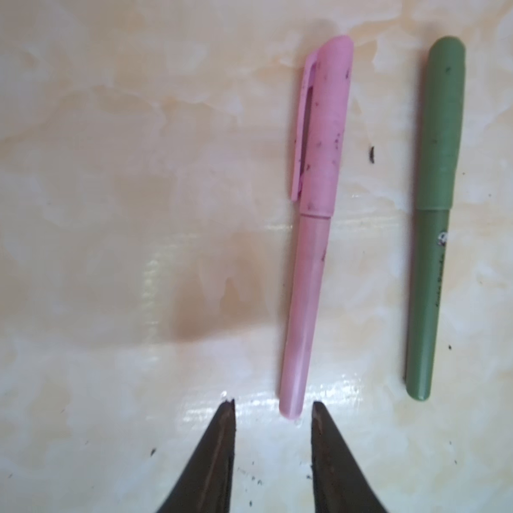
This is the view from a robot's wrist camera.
For an observer opposite the camera and looking at it, does the pink pen at (328, 66) appear to the left of the green pen at (442, 116)?
no
If the pink pen at (328, 66) slides left in the image, does the sideways gap between it and the green pen at (442, 116) get smaller?
no
